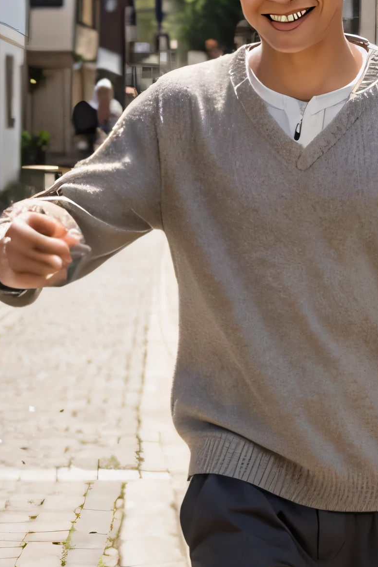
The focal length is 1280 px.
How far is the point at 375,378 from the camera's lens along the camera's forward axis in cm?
227

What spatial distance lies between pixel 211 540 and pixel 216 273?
47 cm

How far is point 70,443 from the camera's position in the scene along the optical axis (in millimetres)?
7683

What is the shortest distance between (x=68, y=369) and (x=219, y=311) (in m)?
7.71

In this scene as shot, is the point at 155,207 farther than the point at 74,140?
No

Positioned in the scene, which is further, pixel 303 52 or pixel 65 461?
pixel 65 461

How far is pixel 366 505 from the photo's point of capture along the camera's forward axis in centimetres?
228

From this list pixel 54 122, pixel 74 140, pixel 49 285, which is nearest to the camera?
pixel 49 285

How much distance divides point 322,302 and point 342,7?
2.01 ft

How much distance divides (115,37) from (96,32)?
7.30 m

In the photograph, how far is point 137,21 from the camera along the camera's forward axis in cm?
5241

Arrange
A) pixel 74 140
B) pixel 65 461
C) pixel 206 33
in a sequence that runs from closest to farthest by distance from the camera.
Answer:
1. pixel 65 461
2. pixel 74 140
3. pixel 206 33

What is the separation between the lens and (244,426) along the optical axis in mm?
2282

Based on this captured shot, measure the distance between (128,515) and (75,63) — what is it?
26.4 m

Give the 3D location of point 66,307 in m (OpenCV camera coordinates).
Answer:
(-1.24, 0.25, 13.10)

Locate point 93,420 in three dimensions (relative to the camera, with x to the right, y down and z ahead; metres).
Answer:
(-0.61, 0.88, 8.29)

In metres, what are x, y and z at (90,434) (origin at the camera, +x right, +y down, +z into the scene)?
(-0.60, 0.92, 7.92)

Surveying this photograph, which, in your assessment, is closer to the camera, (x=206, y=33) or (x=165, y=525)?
(x=165, y=525)

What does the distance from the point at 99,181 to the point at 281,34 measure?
43cm

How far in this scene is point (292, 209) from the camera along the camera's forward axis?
2.23 m

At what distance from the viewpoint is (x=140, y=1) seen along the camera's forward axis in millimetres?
55066

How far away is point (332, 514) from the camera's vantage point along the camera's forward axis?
228 cm

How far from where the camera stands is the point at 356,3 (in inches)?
622
